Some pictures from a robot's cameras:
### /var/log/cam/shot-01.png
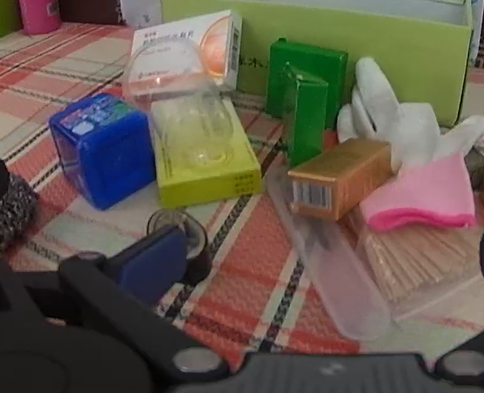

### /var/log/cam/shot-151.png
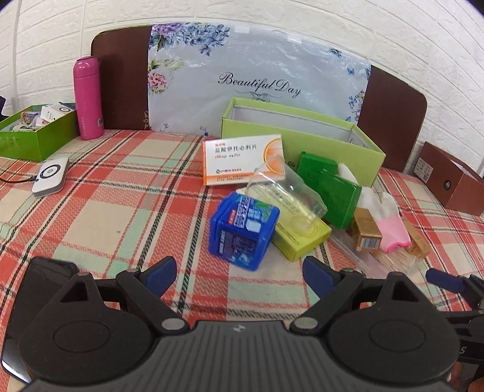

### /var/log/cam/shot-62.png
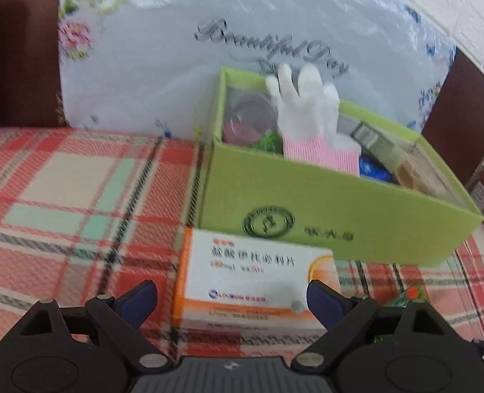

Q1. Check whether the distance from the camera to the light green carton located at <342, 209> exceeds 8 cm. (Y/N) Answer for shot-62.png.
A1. Y

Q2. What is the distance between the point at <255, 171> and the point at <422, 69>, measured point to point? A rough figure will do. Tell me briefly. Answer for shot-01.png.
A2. About 16 cm.

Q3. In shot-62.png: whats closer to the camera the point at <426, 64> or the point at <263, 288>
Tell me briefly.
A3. Looks like the point at <263, 288>.

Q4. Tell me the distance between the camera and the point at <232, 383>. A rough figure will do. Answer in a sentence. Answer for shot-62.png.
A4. It's 5 cm away.

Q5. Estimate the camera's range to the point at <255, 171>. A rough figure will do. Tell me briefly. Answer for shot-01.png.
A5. Around 29 cm.

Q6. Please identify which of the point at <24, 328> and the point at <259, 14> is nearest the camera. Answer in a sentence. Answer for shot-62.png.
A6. It's the point at <24, 328>.

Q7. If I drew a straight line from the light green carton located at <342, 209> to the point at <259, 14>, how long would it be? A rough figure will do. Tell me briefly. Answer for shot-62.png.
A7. 20 cm or so.

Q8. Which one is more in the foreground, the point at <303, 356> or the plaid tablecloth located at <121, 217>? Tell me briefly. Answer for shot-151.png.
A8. Going with the point at <303, 356>.

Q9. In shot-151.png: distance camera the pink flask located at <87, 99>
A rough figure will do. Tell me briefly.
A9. Depth: 37 cm.

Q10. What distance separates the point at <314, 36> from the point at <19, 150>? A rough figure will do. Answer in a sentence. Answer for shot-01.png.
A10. It's about 26 cm.

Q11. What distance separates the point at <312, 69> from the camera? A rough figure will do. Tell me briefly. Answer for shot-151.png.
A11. 39 cm from the camera.

